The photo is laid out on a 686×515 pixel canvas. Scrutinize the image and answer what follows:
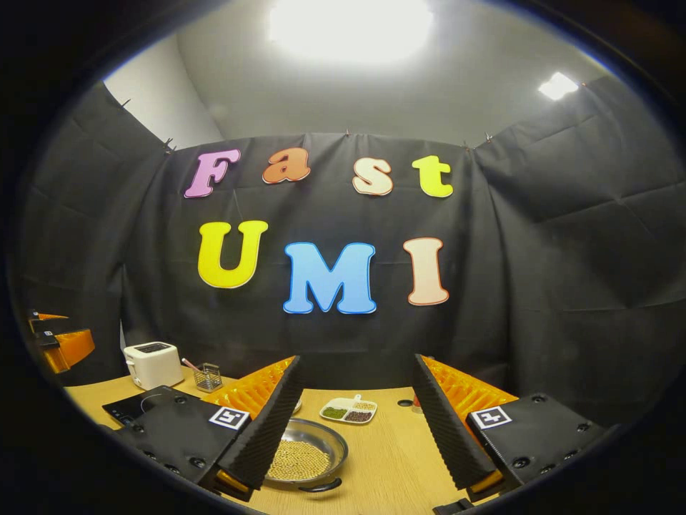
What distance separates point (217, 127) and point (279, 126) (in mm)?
773

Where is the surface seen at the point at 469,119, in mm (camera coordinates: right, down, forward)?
(1269, -1659, 1716)

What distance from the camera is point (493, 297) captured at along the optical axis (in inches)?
29.50

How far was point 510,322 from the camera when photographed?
2.108ft

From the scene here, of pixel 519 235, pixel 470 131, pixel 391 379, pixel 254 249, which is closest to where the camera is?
pixel 519 235

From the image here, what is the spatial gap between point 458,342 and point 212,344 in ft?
3.422

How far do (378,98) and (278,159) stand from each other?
1547 millimetres

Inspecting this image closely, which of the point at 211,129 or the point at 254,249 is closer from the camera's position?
the point at 254,249

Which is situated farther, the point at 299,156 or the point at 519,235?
the point at 299,156

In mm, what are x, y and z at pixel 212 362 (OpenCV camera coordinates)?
(-586, 513, 799)

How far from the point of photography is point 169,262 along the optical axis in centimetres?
85.5

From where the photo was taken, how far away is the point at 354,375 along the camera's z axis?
78.9 centimetres

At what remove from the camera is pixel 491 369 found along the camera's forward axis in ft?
2.265

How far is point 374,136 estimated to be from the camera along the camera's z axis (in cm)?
106.2

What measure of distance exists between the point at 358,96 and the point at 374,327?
2278 mm

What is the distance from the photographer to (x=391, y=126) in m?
2.094

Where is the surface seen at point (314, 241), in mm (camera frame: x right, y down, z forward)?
(-115, -73, 910)

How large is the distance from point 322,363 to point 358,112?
2461 mm

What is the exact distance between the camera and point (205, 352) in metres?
0.807

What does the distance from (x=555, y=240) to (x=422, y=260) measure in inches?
20.72

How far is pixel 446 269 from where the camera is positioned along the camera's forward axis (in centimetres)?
87.1

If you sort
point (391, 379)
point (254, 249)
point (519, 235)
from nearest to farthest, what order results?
point (519, 235)
point (391, 379)
point (254, 249)

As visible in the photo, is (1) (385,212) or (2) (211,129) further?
(2) (211,129)
